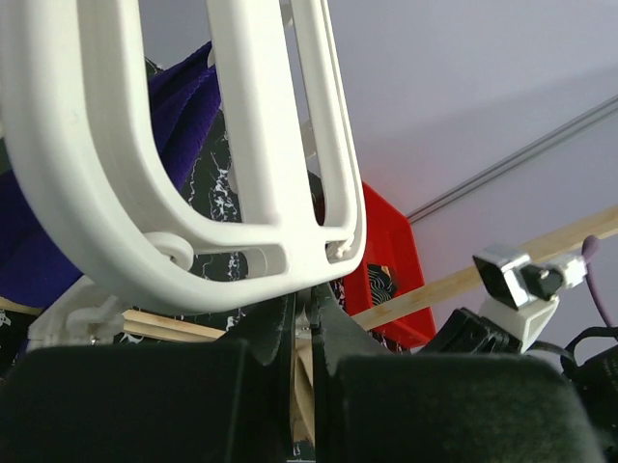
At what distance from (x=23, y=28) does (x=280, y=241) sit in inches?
2.74

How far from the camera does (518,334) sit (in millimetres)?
265

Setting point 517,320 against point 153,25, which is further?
point 153,25

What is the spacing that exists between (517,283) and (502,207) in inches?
34.07

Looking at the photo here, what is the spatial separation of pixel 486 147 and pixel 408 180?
22.3 centimetres

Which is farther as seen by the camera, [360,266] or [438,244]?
[438,244]

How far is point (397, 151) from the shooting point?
1.010 metres

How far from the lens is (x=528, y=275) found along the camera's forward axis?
0.261m

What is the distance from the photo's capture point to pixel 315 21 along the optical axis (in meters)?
0.167

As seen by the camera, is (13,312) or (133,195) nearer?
(133,195)

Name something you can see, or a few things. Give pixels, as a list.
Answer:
- hanger [261, 193]

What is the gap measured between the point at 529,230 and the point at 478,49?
46.5 cm

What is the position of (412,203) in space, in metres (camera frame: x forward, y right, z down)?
(1.191, 0.324, -0.101)

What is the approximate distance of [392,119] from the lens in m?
0.922

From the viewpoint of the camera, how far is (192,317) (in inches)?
21.64

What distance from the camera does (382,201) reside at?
1.142m

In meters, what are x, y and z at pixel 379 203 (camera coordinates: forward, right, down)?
(1.146, 0.208, -0.097)

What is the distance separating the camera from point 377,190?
3.724ft
